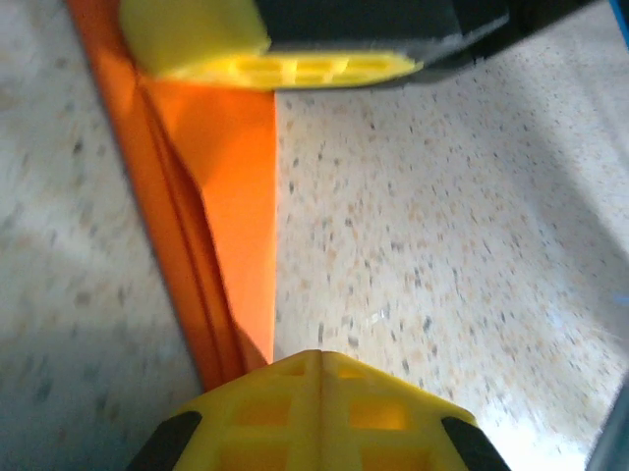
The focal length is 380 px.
[request] Estimate the camera's range to point 453,23. Measure in millimetres. Reply in plain English.
[reply] Point 453,23 is at a depth of 66 mm.
[request] Can you tell if point 585,278 is closer to the camera than point 116,343?
[reply] No.
[request] Less than 300 mm from the camera: is that where point 403,324 is?
[reply] Yes.
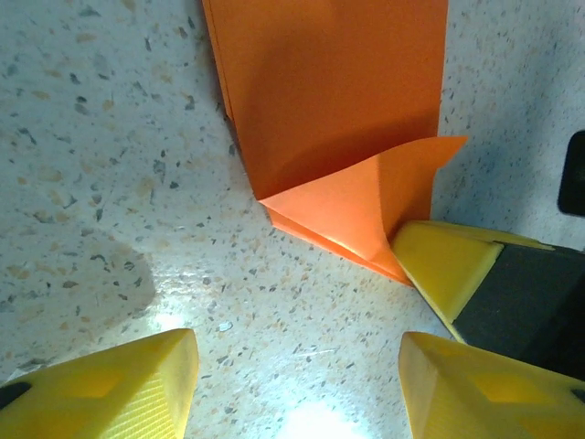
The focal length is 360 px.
[request] Estimate the camera's range to point 278,383. Measure in millimetres. Reply in plain English.
[reply] Point 278,383 is at a depth of 147 mm.
[request] Can you tell if point 432,82 is closer to the camera than point 111,379?
[reply] No.
[request] Less than 98 mm from the camera: is that where point 52,182 is?
[reply] Yes.
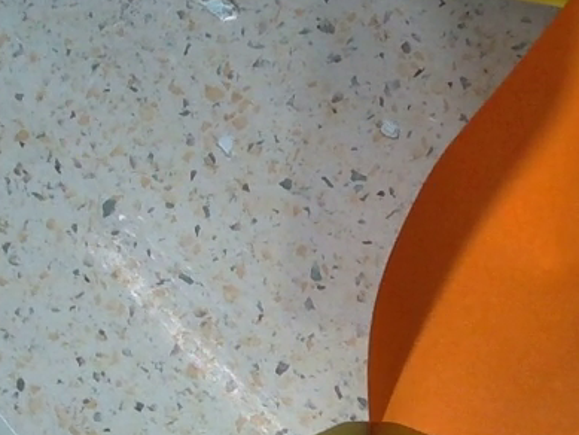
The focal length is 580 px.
[request] Estimate the camera's range to point 57,116. Measure in millimetres. Reply in plain English.
[reply] Point 57,116 is at a depth of 166 mm.
[request] Can you tell if point 14,273 is closer to the camera than point 377,8?
[reply] No.
[request] Less than 400 mm from the camera: is that where point 229,434 is?
[reply] Yes.
